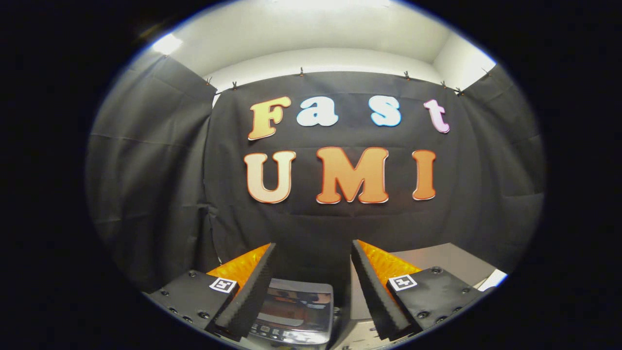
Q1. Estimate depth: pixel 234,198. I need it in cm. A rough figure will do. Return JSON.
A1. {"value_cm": 69}

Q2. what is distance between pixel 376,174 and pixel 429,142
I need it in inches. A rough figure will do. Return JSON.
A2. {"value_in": 15}

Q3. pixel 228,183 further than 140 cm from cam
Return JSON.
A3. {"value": false}

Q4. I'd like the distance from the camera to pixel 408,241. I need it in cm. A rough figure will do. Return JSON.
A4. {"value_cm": 57}

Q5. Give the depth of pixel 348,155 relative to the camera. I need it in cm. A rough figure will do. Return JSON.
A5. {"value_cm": 65}

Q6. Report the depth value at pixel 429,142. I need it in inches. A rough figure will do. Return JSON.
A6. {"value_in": 25}

